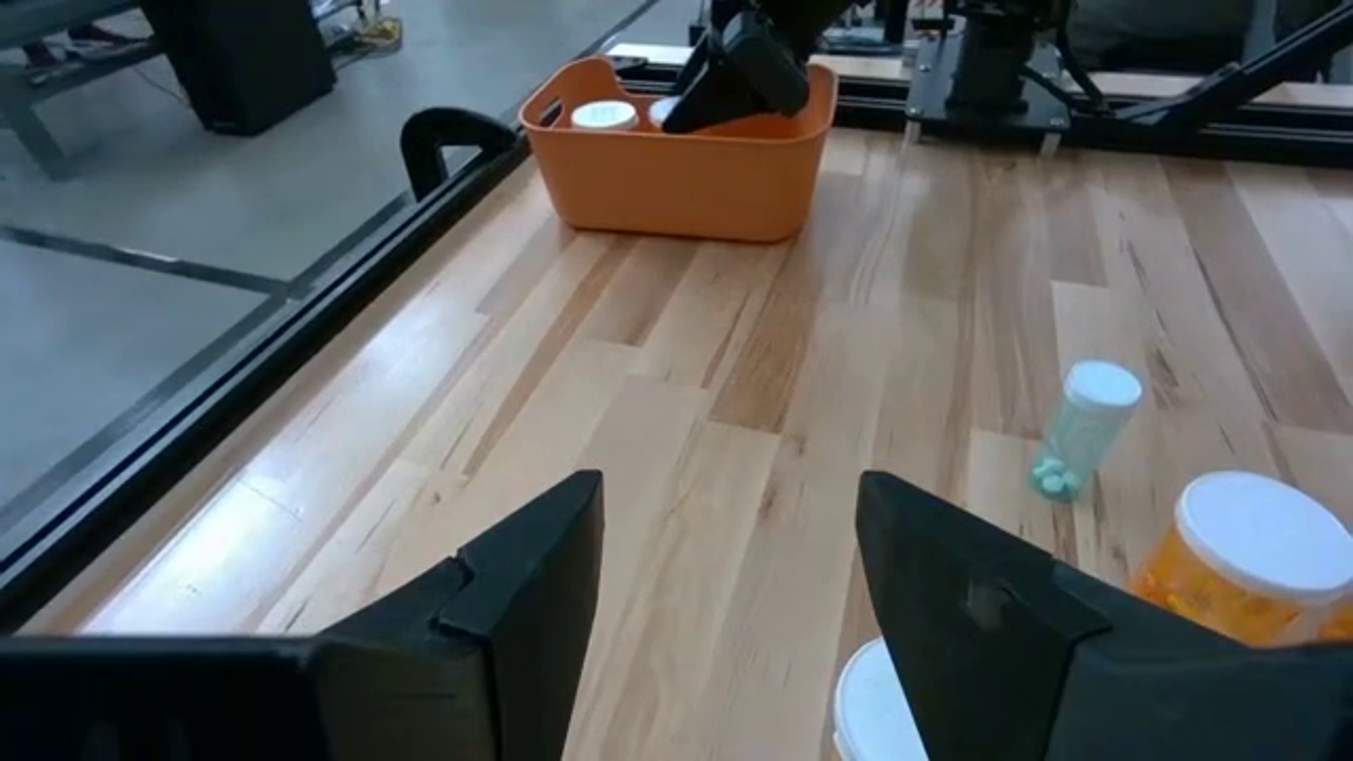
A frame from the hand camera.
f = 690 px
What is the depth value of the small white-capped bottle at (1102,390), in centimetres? Approximately 26.3 cm
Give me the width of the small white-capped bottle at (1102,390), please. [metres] Approximately 0.024 m
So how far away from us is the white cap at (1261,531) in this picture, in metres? Approximately 0.209 m
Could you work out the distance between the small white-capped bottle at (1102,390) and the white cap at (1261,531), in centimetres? Approximately 7.1 cm
